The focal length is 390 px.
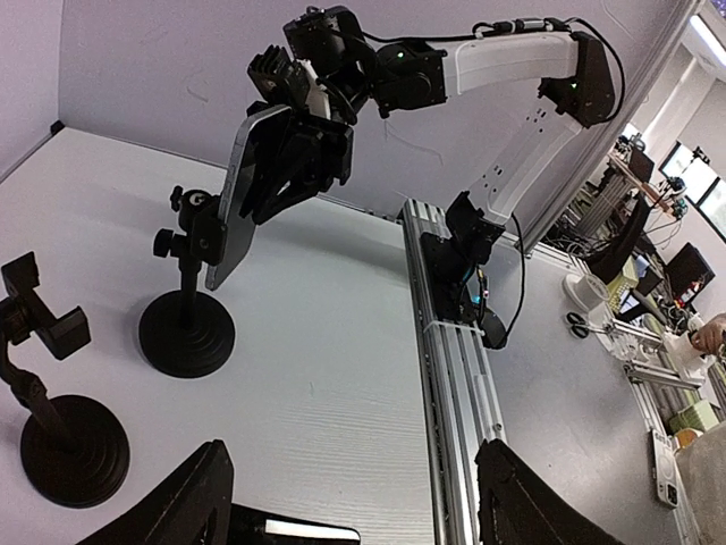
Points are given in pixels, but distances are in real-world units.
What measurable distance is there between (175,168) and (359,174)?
0.338m

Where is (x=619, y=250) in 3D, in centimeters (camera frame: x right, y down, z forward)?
(128.5, -7.4, 155.6)

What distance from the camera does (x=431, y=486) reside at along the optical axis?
0.393m

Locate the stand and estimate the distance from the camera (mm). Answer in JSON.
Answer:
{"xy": [187, 333], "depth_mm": 395}

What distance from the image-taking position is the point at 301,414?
403 mm

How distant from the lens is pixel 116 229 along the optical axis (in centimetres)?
47.4

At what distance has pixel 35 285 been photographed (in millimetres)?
181

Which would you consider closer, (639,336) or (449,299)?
(449,299)

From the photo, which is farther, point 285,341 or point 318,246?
point 318,246

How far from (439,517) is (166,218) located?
53.8 cm

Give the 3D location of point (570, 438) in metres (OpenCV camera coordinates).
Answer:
(0.339, 0.269, 0.497)

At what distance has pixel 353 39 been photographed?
335 mm

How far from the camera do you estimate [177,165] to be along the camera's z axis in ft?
2.045

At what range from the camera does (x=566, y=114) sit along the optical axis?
421 mm

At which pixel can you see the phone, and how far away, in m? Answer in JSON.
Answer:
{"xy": [244, 192], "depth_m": 0.258}

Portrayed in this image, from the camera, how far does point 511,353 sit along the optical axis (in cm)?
58.6

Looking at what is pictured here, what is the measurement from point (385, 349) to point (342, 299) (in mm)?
94

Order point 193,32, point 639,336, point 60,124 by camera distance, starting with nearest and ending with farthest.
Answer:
point 193,32 → point 60,124 → point 639,336

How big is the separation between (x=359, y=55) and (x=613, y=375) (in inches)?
29.69
